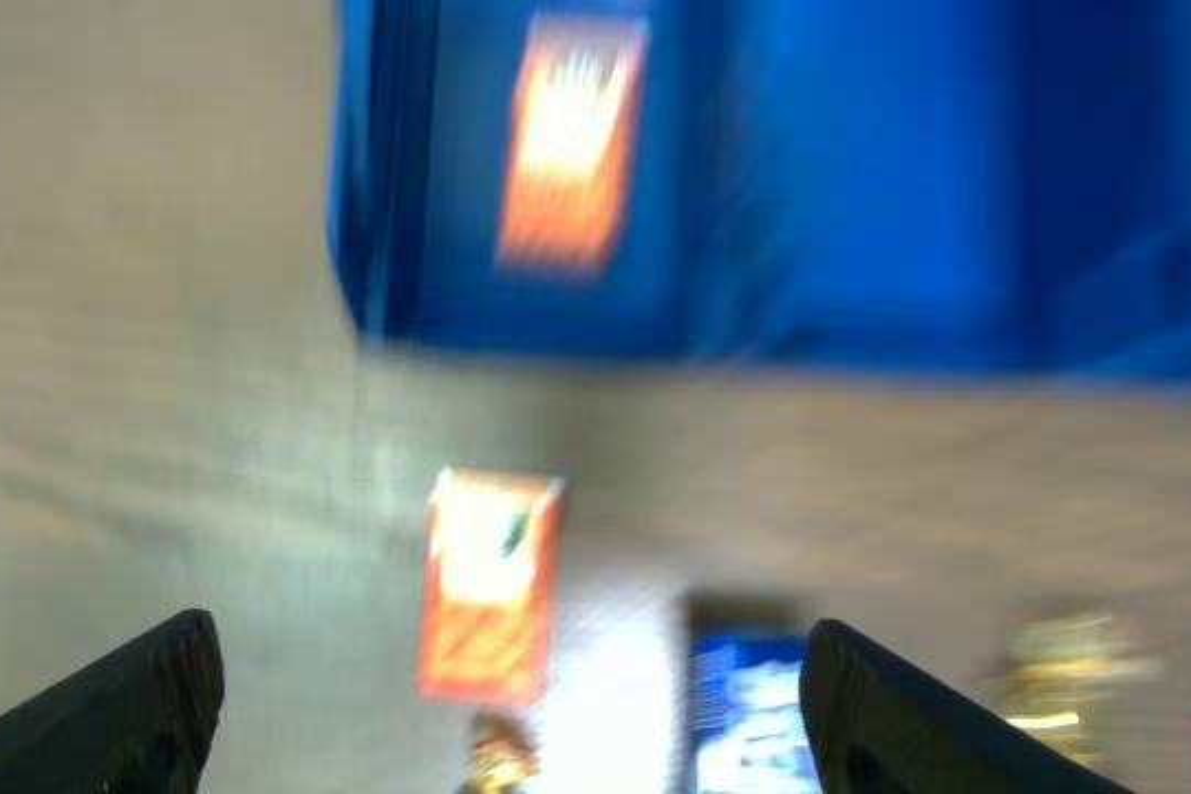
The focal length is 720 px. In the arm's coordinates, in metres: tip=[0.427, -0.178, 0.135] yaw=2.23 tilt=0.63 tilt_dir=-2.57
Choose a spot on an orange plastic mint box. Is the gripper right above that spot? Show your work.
Orange plastic mint box: pixel (495, 510)
Going straight down, the gripper lands at: (496, 578)
Error right in the picture ≈ -0.001 m
Error up in the picture ≈ 0.021 m
Picture right, in the arm's axes = (cos(yaw), sin(yaw)) = (cos(2.23), sin(2.23)) = (-0.612, 0.790)
Picture up, in the arm's axes = (-sin(yaw), cos(yaw)) = (-0.790, -0.612)
Move = error right × picture right + error up × picture up = -0.001 × (-0.612, 0.790) + 0.021 × (-0.790, -0.612) = (-0.016, -0.014) m
New position = tip + move = (0.427, -0.178) + (-0.016, -0.014) = (0.411, -0.192) m
Length of the move = √((-0.016)² + (-0.014)²) = 0.021 m
Lined up (within 0.02 m)? 0.021 ≥ 0.02, so no
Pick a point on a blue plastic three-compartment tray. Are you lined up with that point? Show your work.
Blue plastic three-compartment tray: pixel (925, 188)
Going straight down, the gripper lands at: (496, 578)
Error right in the picture ≈ 0.140 m
Error up in the picture ≈ 0.130 m
Picture right, in the arm's axes = (cos(yaw), sin(yaw)) = (cos(2.23), sin(2.23)) = (-0.612, 0.790)
Picture up, in the arm's axes = (-sin(yaw), cos(yaw)) = (-0.790, -0.612)
Move = error right × picture right + error up × picture up = 0.140 × (-0.612, 0.790) + 0.130 × (-0.790, -0.612) = (-0.188, 0.031) m
New position = tip + move = (0.427, -0.178) + (-0.188, 0.031) = (0.239, -0.147) m
Length of the move = √((-0.188)² + 0.031²) = 0.191 m
Lined up (within 0.02 m)? 0.191 ≥ 0.02, so no
